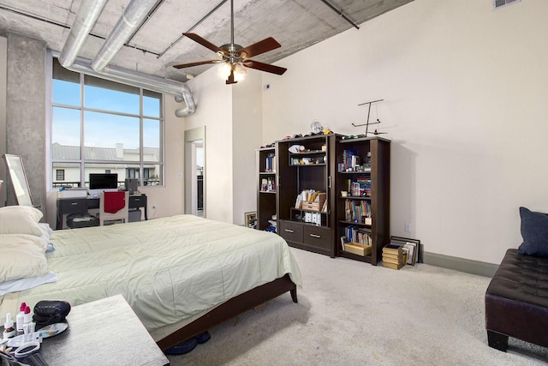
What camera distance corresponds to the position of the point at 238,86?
5242 millimetres

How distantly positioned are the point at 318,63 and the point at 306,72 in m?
0.26

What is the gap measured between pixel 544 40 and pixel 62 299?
177 inches

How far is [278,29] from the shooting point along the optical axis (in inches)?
165

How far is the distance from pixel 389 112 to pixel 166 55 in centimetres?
416

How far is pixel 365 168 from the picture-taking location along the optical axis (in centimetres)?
363

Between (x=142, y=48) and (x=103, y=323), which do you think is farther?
(x=142, y=48)

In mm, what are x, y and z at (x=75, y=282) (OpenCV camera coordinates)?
(-1037, 520, 1411)

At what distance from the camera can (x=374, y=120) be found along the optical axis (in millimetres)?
3949

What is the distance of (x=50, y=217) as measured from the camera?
16.5 ft

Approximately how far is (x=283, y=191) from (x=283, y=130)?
133cm

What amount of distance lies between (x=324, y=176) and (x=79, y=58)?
15.0ft

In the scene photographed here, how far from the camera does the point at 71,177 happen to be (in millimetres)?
5406

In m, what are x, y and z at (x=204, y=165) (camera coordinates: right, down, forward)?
(-1.54, -0.38, 5.96)

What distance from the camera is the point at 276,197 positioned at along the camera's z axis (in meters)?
4.82

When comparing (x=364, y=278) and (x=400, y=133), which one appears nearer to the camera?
(x=364, y=278)

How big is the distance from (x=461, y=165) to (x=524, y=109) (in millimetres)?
789

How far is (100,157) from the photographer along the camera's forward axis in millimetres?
5766

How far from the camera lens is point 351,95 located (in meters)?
4.19

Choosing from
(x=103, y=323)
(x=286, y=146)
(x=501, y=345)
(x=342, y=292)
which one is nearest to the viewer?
(x=103, y=323)

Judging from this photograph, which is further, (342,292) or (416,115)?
(416,115)

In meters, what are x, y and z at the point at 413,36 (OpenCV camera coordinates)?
(1.84, -1.93, 3.56)

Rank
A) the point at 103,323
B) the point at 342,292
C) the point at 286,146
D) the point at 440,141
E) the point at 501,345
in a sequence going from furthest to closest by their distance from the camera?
1. the point at 286,146
2. the point at 440,141
3. the point at 342,292
4. the point at 501,345
5. the point at 103,323
